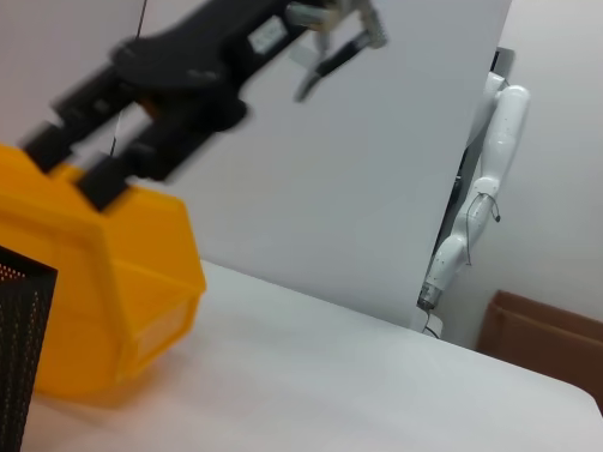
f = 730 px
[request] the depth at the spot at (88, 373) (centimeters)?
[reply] 44.8
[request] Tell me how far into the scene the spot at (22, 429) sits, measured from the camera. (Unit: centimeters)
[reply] 36.6
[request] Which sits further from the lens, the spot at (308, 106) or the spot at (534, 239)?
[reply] spot at (534, 239)
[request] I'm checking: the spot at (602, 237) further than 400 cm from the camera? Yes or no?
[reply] no
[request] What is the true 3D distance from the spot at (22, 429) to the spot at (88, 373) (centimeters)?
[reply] 8.3
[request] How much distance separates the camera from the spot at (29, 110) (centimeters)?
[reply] 71.1
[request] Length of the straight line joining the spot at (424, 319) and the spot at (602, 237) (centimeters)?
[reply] 76.3
